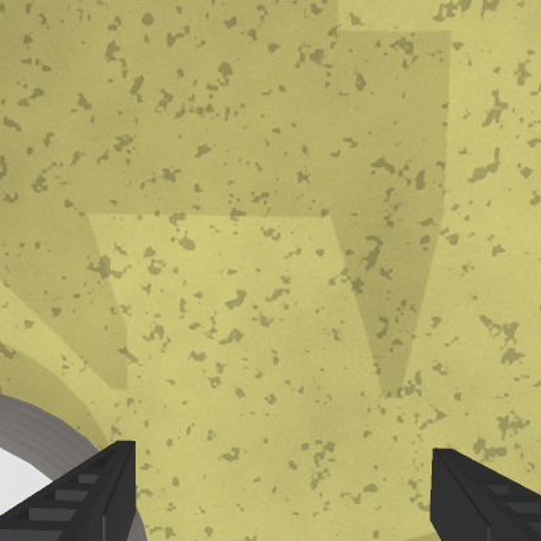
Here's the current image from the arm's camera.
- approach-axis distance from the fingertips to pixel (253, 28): 27 mm
